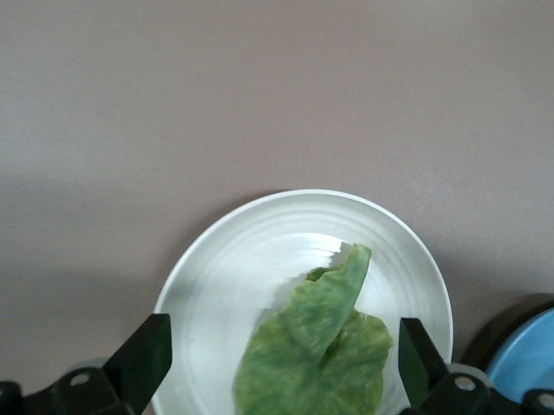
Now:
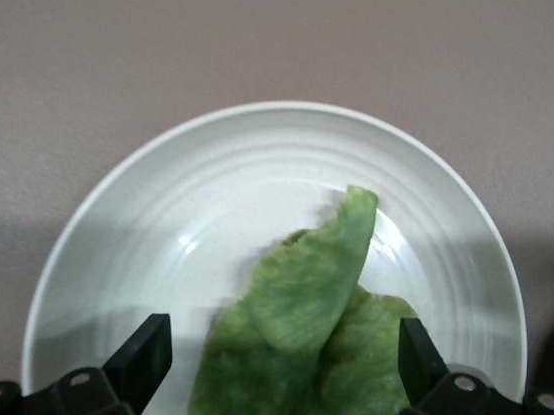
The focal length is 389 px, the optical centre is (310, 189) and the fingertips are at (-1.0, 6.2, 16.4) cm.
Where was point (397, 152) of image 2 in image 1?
[387, 224]
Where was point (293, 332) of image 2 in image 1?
[312, 335]
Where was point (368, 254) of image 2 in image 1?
[362, 288]
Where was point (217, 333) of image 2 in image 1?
[260, 332]
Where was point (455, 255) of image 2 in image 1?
[415, 291]
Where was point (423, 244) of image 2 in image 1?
[396, 282]
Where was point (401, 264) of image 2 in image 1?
[380, 294]
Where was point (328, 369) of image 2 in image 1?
[329, 359]
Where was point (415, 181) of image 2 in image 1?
[396, 242]
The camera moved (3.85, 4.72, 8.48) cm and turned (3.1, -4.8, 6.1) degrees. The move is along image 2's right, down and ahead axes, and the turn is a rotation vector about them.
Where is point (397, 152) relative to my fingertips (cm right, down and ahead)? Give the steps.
Match in image 1: (387, 224)
Lens distortion: small
With the camera's turn undone = (387, 224) rotated by (-3.1, 4.8, -6.1) degrees = (427, 236)
Shift in y = 236 − 152 = 84 px
Pixels from centre = 236 − 189 = 47 px
Depth = (focal length × move down − pixels from centre × move ahead) ÷ shift = (389 × 4.72 − 47 × 8.48) ÷ 84 = (1836.08 − 398.56) ÷ 84 = 1437.52 ÷ 84 = 17.1 cm
Right of the camera = (x − centre x) × depth ÷ focal length = (397 − 310) × 17.1 ÷ 389 = 3.8 cm
Down from the camera = (y − centre y) × depth ÷ focal length = (152 − 189) × 17.1 ÷ 389 = -1.6 cm
From the fingertips = (right, down, depth) − fingertips = (3.8, -1.6, 17.1) − (-1.0, 6.2, 16.4) = (4.8, -7.8, 0.7) cm
If I closed now, would that point be between the fingertips? no
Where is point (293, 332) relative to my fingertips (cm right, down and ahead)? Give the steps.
Match in image 1: (312, 335)
Lens distortion: small
With the camera's turn undone = (312, 335) rotated by (-3.1, 4.8, -6.1) degrees = (362, 358)
Shift in x = 362 − 293 = 69 px
Pixels from centre = 362 − 310 = 52 px
Depth = (focal length × move right − pixels from centre × move ahead) ÷ shift = (389 × 3.85 − 52 × 8.48) ÷ 69 = (1497.65 − 440.96) ÷ 69 = 1056.69 ÷ 69 = 15.3 cm
Right of the camera = (x − centre x) × depth ÷ focal length = (293 − 310) × 15.3 ÷ 389 = -0.7 cm
Down from the camera = (y − centre y) × depth ÷ focal length = (332 − 189) × 15.3 ÷ 389 = 5.6 cm
From the fingertips = (right, down, depth) − fingertips = (-0.7, 5.6, 15.3) − (-1.0, 6.2, 16.4) = (0.3, -0.6, -1.1) cm
If I closed now, would that point be between the fingertips? yes
